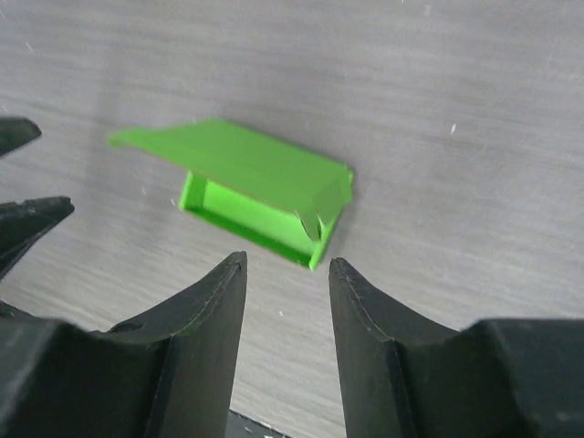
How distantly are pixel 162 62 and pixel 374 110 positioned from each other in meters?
0.203

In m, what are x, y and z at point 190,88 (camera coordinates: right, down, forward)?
(-0.095, -0.120, 0.327)

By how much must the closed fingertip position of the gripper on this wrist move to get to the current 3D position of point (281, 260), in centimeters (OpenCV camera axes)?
(-0.8, 1.9, 16.2)

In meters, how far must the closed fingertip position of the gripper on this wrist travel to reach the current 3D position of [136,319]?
0.078

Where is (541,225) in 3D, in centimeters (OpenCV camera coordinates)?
(17.8, 0.5, 25.4)

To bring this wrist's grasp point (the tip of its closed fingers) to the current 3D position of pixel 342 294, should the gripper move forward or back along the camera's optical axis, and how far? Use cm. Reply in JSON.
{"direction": "back", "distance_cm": 4.3}

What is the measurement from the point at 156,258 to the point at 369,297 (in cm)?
29.7

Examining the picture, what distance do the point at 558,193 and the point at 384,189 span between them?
120 mm

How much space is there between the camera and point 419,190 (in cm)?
27.6

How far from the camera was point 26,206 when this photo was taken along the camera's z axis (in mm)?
193

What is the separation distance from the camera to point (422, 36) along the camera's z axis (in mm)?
269

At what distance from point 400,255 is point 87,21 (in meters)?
0.377

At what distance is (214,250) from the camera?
0.330 m

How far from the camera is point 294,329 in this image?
1.025 feet

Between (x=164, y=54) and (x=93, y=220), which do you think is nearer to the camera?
(x=164, y=54)

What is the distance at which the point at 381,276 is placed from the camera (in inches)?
11.35

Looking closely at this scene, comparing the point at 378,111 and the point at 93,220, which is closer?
the point at 378,111

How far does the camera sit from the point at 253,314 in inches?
12.69

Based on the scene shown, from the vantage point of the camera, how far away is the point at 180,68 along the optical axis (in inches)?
12.94

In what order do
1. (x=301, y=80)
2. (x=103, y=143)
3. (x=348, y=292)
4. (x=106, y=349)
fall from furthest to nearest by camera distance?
1. (x=103, y=143)
2. (x=301, y=80)
3. (x=348, y=292)
4. (x=106, y=349)

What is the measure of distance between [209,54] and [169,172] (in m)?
0.114

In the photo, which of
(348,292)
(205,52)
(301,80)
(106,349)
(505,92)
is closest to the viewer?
(106,349)

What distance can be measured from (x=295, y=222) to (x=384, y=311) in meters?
0.222

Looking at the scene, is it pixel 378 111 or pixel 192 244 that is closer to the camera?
pixel 378 111

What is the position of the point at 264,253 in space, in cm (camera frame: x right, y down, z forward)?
(-2.6, 3.1, 31.6)

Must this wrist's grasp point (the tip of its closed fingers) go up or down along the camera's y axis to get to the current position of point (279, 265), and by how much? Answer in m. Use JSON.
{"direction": "down", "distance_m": 0.023}

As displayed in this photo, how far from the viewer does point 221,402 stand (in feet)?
0.325
